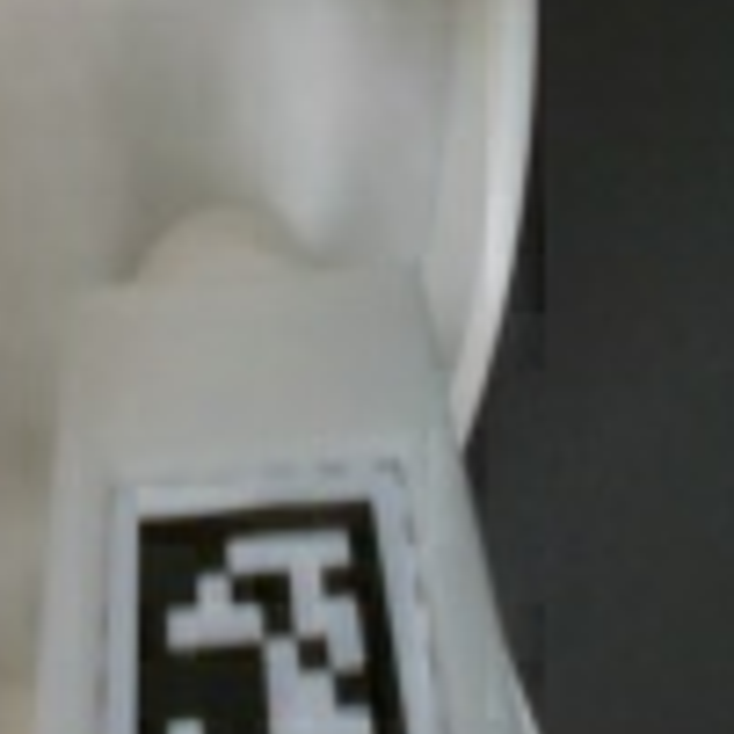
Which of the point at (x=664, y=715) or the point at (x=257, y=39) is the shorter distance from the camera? The point at (x=257, y=39).
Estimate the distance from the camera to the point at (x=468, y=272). 15.6 cm.
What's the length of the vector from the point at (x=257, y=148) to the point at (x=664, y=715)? 8.2 cm.
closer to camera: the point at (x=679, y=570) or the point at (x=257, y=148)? The point at (x=257, y=148).
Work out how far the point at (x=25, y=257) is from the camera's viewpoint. 15.2 cm.
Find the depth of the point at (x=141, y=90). 15.3 cm.
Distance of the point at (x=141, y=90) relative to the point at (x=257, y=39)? 1.6 cm.
